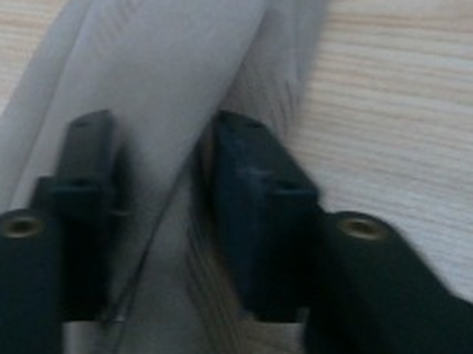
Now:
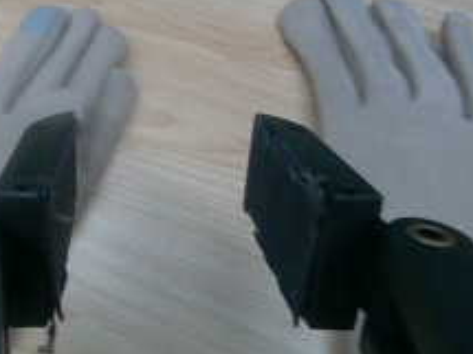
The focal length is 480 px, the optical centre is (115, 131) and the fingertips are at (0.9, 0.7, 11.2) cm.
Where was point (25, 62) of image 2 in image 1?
out of view
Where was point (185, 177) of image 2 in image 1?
[443, 58]
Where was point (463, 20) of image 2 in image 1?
out of view
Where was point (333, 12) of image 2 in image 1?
out of view
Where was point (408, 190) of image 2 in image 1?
out of view
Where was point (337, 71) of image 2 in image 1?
out of view
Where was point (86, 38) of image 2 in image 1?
out of view
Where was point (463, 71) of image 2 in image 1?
out of view
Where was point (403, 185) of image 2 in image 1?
out of view
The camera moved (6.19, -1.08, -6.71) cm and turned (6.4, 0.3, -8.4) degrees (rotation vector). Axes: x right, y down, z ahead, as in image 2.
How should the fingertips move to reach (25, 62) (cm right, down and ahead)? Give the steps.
In image 1: out of view, so can't triangulate
Depth by eye ≈ 21.3 cm
Right of the camera = (x - centre x) · depth / focal length = (25 - 115) · 21.3 / 480 = -4.0 cm
Down from the camera = (y - centre y) · depth / focal length = (62 - 131) · 21.3 / 480 = -3.1 cm
Offset = (right, down, depth) - fingertips = (-4.0, -3.1, 21.3) - (0.9, 0.7, 11.2) = (-4.9, -3.8, 10.1) cm
Between the fingers? no
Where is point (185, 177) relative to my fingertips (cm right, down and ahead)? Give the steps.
In image 1: (443, 58)
Lens distortion: small
Corrected for the turn = (443, 58) rotated by (-6.4, -0.3, 8.4) degrees = (441, 160)
Parallax in x = 441 - 185 = 256 px
Pixels from centre = 441 - 115 = 326 px
Depth = (focal length · move right - pixels from centre · move ahead) / parallax = (480 · 6.19 - 326 · (-6.71)) / 256 = (2971.2 - (-2187.46)) / 256 = 5158.66 / 256 = 20.2 cm
Right of the camera = (x - centre x) · depth / focal length = (185 - 115) · 20.2 / 480 = 2.9 cm
Down from the camera = (y - centre y) · depth / focal length = (177 - 131) · 20.2 / 480 = 1.9 cm
Offset = (right, down, depth) - fingertips = (2.9, 1.9, 20.2) - (0.9, 0.7, 11.2) = (2.0, 1.2, 9.0) cm
Between the fingers? no
